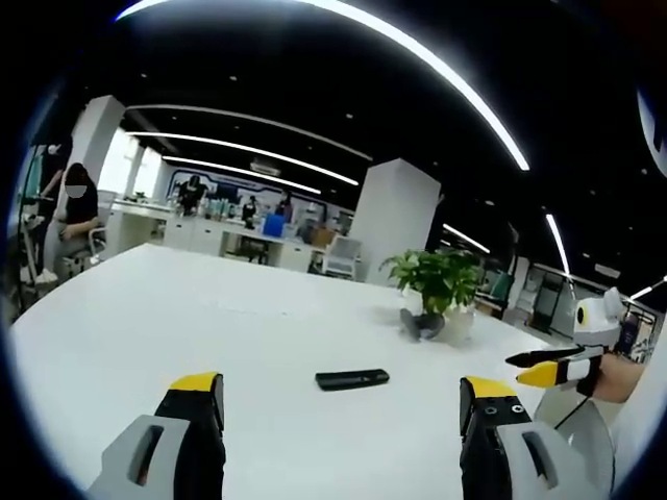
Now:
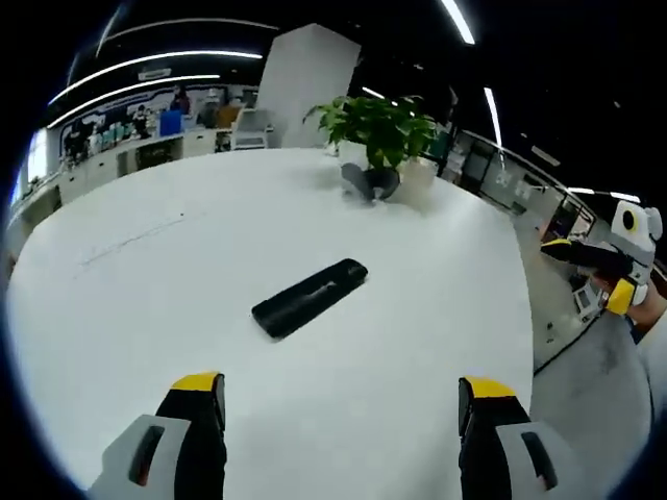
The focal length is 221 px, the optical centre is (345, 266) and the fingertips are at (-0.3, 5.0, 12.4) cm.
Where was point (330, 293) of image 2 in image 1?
[362, 382]
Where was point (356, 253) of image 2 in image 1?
[390, 369]
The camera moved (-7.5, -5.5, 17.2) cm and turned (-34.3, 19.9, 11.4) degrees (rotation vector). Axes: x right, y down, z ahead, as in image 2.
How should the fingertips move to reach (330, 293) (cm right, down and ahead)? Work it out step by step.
Match in image 1: (362, 382)
Lens distortion: too large to triangulate
Depth by eye ≈ 24.6 cm
Right of the camera = (x − centre x) × depth / focal length = (330 − 345) × 24.6 / 221 = -1.7 cm
Down from the camera = (y − centre y) × depth / focal length = (293 − 266) × 24.6 / 221 = 3.0 cm
From the fingertips = (right, down, depth) − fingertips = (-1.7, 3.0, 24.6) − (-0.3, 5.0, 12.4) = (-1.4, -2.0, 12.2) cm
Is that point where the fingertips would close? no
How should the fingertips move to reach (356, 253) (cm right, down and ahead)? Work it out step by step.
Match in image 1: (390, 369)
Lens distortion: too large to triangulate
Depth by eye ≈ 33.9 cm
Right of the camera = (x − centre x) × depth / focal length = (356 − 345) × 33.9 / 221 = 1.7 cm
Down from the camera = (y − centre y) × depth / focal length = (253 − 266) × 33.9 / 221 = -2.0 cm
From the fingertips = (right, down, depth) − fingertips = (1.7, -2.0, 33.9) − (-0.3, 5.0, 12.4) = (2.0, -7.0, 21.5) cm
Is that point where the fingertips would close? no
